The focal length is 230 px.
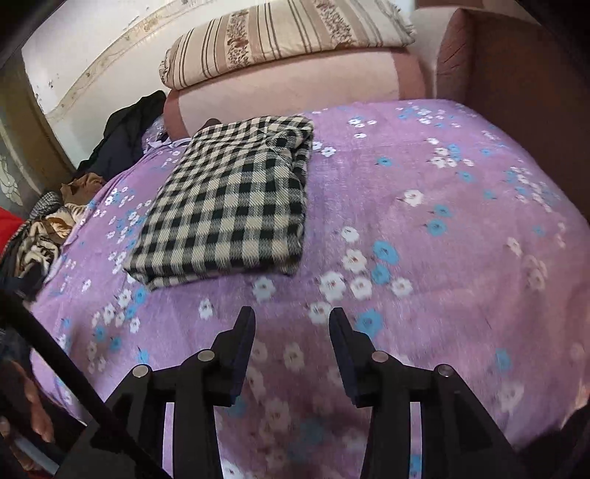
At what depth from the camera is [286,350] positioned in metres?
0.166

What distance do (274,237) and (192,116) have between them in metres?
0.593

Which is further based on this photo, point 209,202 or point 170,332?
point 209,202

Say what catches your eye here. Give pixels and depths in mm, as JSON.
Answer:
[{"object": "purple floral bedspread", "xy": [424, 228], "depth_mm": 205}, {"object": "folded black-and-cream checked garment", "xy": [229, 206], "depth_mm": 220}]

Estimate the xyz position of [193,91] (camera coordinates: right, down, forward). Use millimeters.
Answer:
(-285, -477, 492)

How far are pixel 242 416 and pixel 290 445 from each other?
1.71 inches

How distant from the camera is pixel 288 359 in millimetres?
161

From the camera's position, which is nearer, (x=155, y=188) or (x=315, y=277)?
(x=315, y=277)

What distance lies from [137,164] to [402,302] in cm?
74.3

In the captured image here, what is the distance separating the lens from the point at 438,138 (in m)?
0.300

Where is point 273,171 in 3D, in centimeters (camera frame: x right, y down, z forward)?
(-1.9, -8.5, 22.5)

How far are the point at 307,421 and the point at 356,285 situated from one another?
0.118 meters

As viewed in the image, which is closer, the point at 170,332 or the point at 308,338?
the point at 308,338

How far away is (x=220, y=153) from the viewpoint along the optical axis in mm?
290

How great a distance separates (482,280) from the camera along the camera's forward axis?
15.0cm

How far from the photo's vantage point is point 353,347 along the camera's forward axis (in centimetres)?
8.2

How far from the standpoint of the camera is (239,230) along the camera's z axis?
205 mm

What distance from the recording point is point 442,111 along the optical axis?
0.377 m
